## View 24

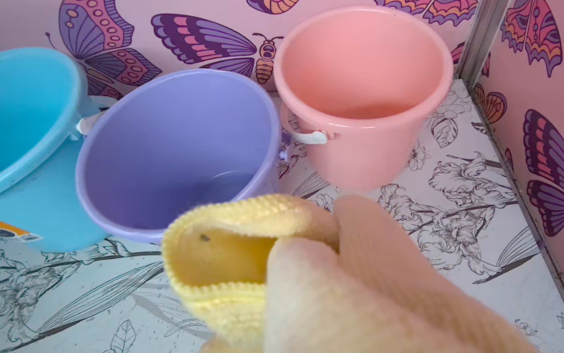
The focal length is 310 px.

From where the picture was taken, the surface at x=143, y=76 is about 0.63 metres away.
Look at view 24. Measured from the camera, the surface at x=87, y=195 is 0.34 metres away.
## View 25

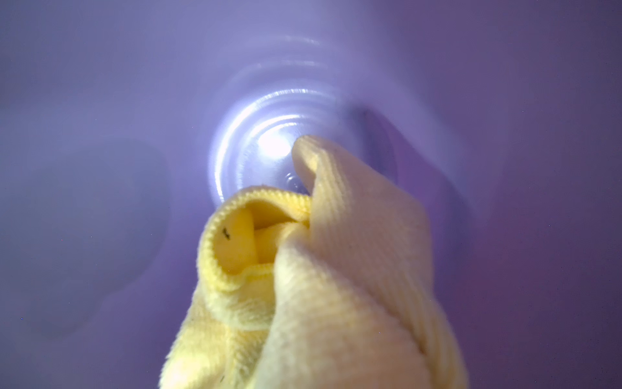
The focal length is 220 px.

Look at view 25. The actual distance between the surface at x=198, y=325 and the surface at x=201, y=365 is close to 0.01 metres.
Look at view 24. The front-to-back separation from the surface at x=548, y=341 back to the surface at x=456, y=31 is 0.20 metres.
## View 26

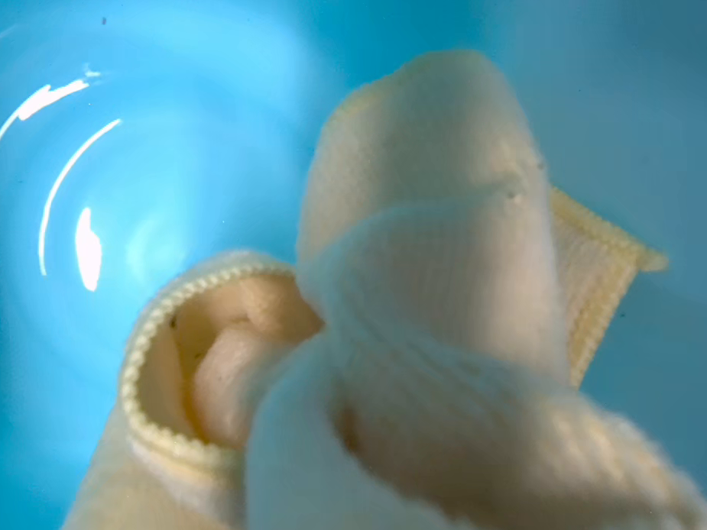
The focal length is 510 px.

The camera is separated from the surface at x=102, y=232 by 0.16 metres.
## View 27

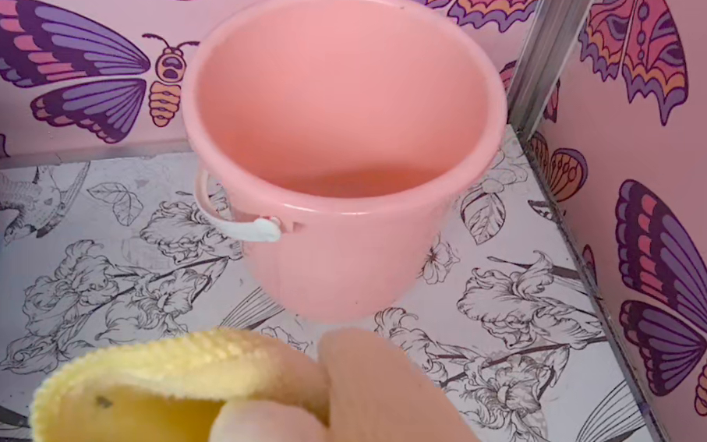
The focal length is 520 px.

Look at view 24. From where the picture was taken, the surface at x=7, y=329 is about 0.48 metres away.
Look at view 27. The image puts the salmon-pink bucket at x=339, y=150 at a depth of 0.50 metres.
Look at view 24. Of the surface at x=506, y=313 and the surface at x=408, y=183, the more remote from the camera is the surface at x=408, y=183.
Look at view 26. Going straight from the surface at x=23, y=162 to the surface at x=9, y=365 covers 0.06 metres.
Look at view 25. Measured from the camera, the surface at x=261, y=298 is 0.07 metres away.
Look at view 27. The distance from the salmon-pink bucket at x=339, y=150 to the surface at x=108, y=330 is 0.26 metres.
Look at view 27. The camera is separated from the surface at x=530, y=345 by 0.47 metres.
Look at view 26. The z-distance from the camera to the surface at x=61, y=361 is 0.17 metres.
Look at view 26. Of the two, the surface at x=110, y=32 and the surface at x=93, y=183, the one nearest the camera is the surface at x=110, y=32.
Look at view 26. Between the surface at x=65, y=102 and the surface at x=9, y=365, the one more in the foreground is the surface at x=65, y=102.
